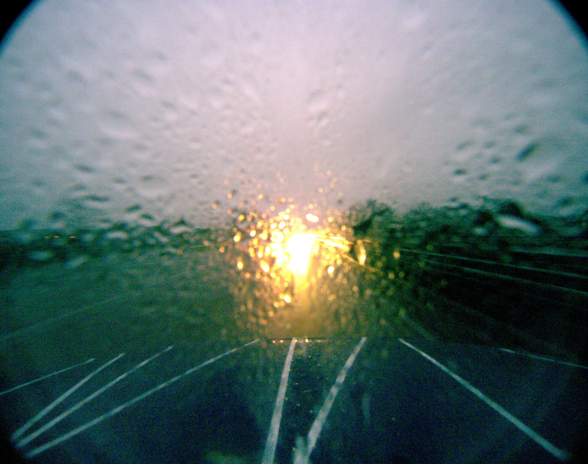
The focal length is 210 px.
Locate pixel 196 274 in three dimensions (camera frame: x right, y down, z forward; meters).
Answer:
(-4.31, 1.74, 9.01)

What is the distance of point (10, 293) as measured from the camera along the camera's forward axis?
694 cm

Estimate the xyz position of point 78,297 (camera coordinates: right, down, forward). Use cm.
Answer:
(-645, 189, 613)

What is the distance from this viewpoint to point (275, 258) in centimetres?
1378

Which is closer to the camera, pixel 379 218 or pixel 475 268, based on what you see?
pixel 475 268

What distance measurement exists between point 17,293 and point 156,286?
15.1 ft

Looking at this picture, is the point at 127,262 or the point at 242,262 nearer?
the point at 242,262

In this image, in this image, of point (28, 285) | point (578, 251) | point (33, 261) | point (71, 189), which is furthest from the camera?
point (71, 189)

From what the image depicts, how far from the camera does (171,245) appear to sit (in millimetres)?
36795

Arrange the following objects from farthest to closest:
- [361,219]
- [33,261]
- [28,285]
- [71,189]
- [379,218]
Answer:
[361,219] → [379,218] → [71,189] → [33,261] → [28,285]

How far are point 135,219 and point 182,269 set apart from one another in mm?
28581

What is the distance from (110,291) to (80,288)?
5.44 feet

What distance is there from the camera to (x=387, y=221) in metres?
46.2

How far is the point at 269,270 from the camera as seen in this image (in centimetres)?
918

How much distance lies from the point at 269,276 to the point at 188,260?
28.9 feet

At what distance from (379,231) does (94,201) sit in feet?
172

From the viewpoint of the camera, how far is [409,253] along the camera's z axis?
26.6 feet

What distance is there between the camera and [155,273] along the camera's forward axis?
9742 millimetres

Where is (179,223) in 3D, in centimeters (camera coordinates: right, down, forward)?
(-2919, -274, 5207)

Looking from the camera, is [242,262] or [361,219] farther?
[361,219]

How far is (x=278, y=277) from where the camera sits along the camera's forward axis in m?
7.86

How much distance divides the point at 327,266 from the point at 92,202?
91.2ft

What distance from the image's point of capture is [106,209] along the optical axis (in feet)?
75.0
